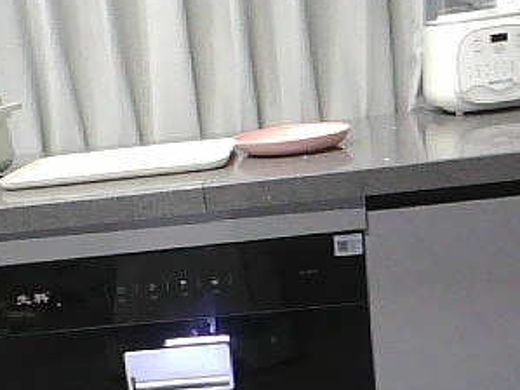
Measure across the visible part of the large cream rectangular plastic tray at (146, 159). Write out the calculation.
Physical span ≈ 38.3 cm
Edge pixels: (1, 175), (230, 151)
Span in pixels = √((230 − 1)² + (175 − 151)²) = 230 px
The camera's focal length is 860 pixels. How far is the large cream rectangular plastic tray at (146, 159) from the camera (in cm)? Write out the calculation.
Depth = focal length × physical span ÷ span in pixels = 860 × 38.3 ÷ 230 = 143.2 cm
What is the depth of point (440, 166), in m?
1.189
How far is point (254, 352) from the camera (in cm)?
131.1
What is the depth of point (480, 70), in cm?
155.7
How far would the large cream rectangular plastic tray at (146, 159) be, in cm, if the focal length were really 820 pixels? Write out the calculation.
Depth = focal length × physical span ÷ span in pixels = 820 × 38.3 ÷ 230 = 136.5 cm
